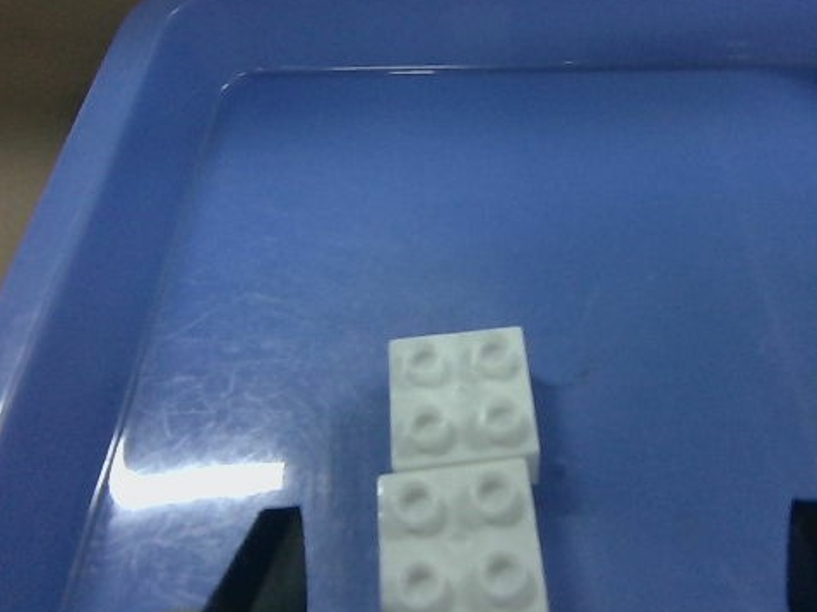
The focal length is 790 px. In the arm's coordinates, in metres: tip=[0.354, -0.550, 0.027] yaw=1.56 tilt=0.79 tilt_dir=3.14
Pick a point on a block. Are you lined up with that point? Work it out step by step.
Block: pixel (463, 570)
Spot straight below the gripper: (542, 535)
Error right in the picture ≈ -0.017 m
Error up in the picture ≈ -0.006 m
Picture right, in the arm's axes = (cos(yaw), sin(yaw)) = (cos(1.56), sin(1.56)) = (0.011, 1.000)
Picture up, in the arm's axes = (-sin(yaw), cos(yaw)) = (-1.000, 0.011)
Move = error right × picture right + error up × picture up = -0.017 × (0.011, 1.000) + (-0.006) × (-1.000, 0.011) = (0.006, -0.017) m
New position = tip + move = (0.354, -0.550) + (0.006, -0.017) = (0.360, -0.567) m
Length of the move = √(0.006² + (-0.017)²) = 0.018 m
Lined up (within 0.02 m)? 0.018 < 0.02, so yes
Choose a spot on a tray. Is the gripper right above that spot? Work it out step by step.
Tray: pixel (732, 175)
Spot straight below the gripper: (542, 535)
Error right in the picture ≈ 0.066 m
Error up in the picture ≈ 0.114 m
Picture right, in the arm's axes = (cos(yaw), sin(yaw)) = (cos(1.56), sin(1.56)) = (0.011, 1.000)
Picture up, in the arm's axes = (-sin(yaw), cos(yaw)) = (-1.000, 0.011)
Move = error right × picture right + error up × picture up = 0.066 × (0.011, 1.000) + 0.114 × (-1.000, 0.011) = (-0.113, 0.067) m
New position = tip + move = (0.354, -0.550) + (-0.113, 0.067) = (0.241, -0.483) m
Length of the move = √((-0.113)² + 0.067²) = 0.131 m
Lined up (within 0.02 m)? 0.131 ≥ 0.02, so no
